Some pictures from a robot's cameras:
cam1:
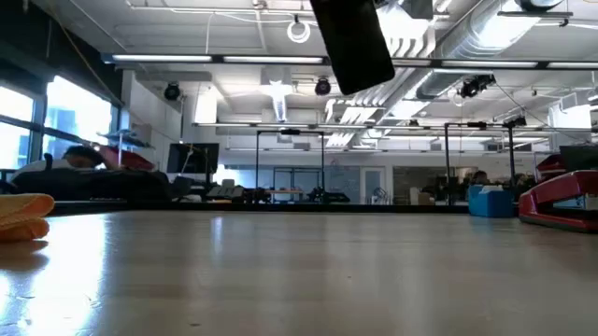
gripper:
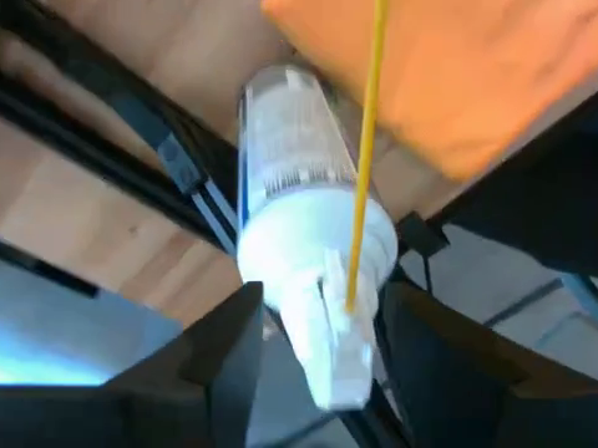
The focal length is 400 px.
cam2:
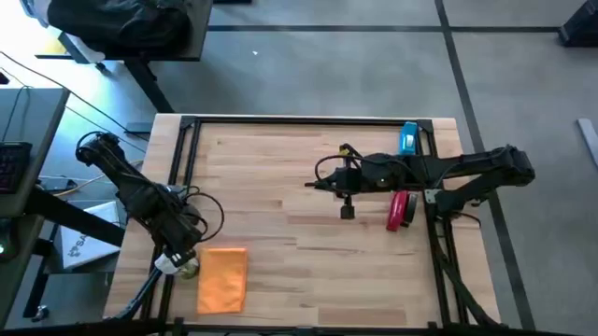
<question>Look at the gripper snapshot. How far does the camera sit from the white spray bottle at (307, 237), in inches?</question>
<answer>The camera is 6.0 in from the white spray bottle at (307, 237).</answer>
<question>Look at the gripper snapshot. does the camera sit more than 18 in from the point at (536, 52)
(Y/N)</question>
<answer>N</answer>
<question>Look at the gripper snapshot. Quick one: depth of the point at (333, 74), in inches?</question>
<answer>10.6 in, roughly.</answer>
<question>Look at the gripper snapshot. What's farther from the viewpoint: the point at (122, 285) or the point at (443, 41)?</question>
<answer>That's the point at (122, 285).</answer>
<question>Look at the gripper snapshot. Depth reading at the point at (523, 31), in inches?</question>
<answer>It's about 10.5 in away.</answer>
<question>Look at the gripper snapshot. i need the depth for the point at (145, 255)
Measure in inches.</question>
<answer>The point at (145, 255) sits about 14.7 in away.</answer>
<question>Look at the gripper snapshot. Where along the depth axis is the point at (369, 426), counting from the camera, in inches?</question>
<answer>The depth is 9.2 in.</answer>
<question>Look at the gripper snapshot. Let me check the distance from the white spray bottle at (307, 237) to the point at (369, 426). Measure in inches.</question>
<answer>It's about 5.7 in.</answer>
